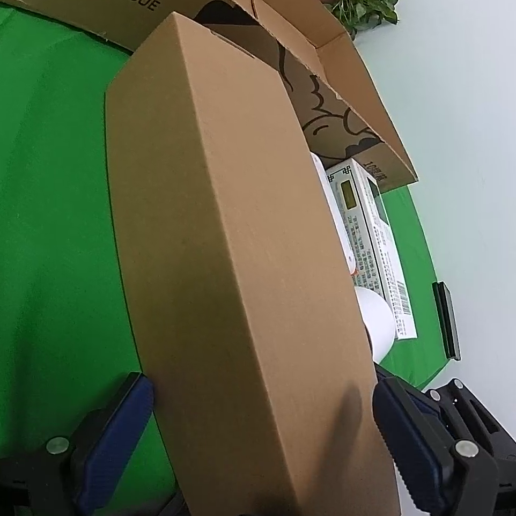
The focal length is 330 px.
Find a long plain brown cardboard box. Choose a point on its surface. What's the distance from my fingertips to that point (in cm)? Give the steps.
Where the fingertips would meet: pixel (262, 374), depth ≈ 13.1 cm
Long plain brown cardboard box: pixel (249, 329), depth ≈ 8.9 cm
Ahead = object depth - fingertip depth = 8.9 - 13.1 = -4.2 cm
Right of the fingertips ≈ -0.4 cm
Down from the fingertips ≈ -2.4 cm
Total distance = √(ahead² + right² + down²) = √((-4.2)² + (-0.4)² + (-2.4)²) = 4.9 cm
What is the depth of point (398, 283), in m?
0.29
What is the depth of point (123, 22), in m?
0.13
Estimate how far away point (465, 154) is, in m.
0.68
